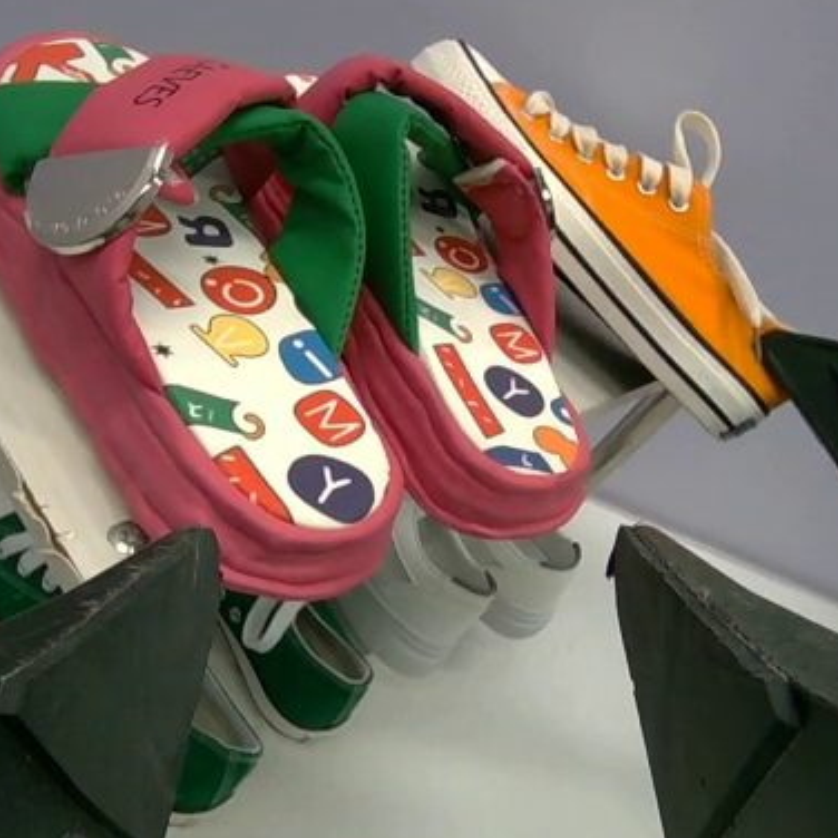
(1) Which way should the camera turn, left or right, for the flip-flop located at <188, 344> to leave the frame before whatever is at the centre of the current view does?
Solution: Right
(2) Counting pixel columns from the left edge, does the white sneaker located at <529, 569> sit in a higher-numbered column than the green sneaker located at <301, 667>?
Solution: Yes
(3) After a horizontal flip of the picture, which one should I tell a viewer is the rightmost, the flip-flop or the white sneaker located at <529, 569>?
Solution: The flip-flop
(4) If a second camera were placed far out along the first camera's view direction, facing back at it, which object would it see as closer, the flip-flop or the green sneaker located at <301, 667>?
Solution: The green sneaker
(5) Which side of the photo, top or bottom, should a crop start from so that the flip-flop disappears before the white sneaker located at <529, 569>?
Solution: Top
